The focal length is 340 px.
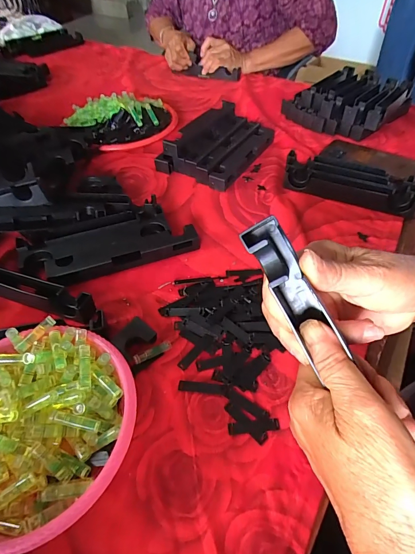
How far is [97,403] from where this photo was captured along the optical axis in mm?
289

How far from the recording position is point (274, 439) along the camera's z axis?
0.300 meters

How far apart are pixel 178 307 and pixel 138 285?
65 mm

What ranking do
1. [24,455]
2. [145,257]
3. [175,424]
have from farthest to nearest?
1. [145,257]
2. [175,424]
3. [24,455]

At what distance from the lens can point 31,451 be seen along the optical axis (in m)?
0.268

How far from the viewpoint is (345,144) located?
2.047ft

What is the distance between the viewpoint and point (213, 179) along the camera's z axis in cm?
54.1

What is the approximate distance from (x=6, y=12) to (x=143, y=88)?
838mm

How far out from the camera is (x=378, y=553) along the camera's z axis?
6.29 inches

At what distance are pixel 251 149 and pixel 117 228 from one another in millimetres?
296

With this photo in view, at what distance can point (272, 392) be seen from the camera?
0.330 m

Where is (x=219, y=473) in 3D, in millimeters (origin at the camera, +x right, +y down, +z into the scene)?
(10, 166, 283)

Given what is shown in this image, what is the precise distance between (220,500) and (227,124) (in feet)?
1.970

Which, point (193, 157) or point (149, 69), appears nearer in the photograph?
point (193, 157)

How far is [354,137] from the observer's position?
64.5 cm

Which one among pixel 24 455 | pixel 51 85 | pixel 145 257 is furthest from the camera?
pixel 51 85

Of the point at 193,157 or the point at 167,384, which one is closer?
the point at 167,384

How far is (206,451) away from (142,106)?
0.626 metres

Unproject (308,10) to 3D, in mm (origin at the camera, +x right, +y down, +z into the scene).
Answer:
(247, -654, 827)

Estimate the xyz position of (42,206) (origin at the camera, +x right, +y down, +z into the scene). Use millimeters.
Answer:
(-225, -97, 460)

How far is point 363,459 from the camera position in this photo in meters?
0.170

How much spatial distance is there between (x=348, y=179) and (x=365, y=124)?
183 millimetres
